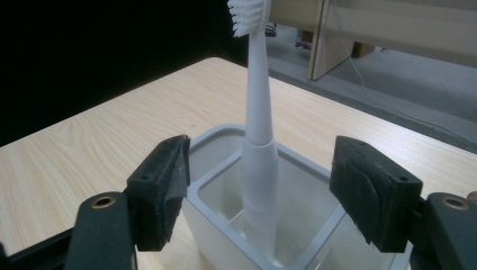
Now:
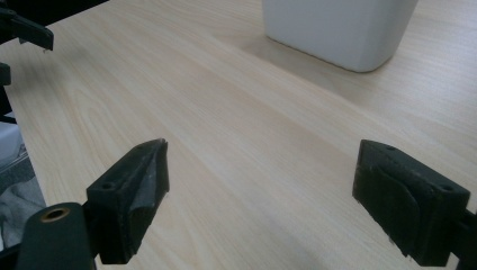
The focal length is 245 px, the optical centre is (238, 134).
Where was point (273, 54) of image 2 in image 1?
out of view
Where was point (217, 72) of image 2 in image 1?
out of view
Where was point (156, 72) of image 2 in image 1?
out of view
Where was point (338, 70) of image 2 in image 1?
out of view
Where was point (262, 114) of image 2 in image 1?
out of view
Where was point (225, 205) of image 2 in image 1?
out of view
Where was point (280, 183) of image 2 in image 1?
out of view
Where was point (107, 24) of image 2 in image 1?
[15, 181]
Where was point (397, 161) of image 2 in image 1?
on the gripper
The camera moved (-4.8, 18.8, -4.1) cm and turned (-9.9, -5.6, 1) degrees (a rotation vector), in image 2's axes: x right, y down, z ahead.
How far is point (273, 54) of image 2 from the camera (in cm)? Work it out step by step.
In image 1: out of view, so can't triangulate
Estimated depth ≈ 27.8 cm
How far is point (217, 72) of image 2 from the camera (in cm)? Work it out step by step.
In image 1: out of view, so can't triangulate
Estimated depth ≈ 27.1 cm
